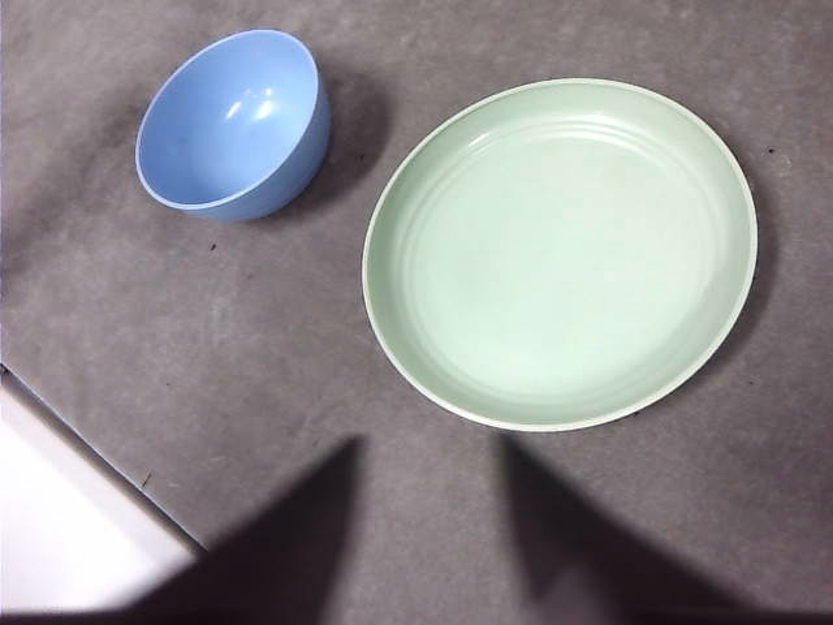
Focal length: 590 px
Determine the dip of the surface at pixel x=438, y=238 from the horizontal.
1°.
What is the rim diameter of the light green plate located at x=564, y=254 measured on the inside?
7.5 inches.
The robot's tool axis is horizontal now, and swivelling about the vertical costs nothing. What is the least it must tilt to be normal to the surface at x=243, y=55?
22°.
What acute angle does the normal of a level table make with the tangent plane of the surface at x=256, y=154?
82°.
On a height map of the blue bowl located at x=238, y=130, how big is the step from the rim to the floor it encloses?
1.9 inches.
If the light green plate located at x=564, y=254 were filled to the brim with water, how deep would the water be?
0.8 inches.
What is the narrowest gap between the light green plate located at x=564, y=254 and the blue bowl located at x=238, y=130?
2.0 inches.
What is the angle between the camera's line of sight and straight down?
29°.
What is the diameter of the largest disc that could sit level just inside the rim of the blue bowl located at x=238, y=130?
5.0 inches.
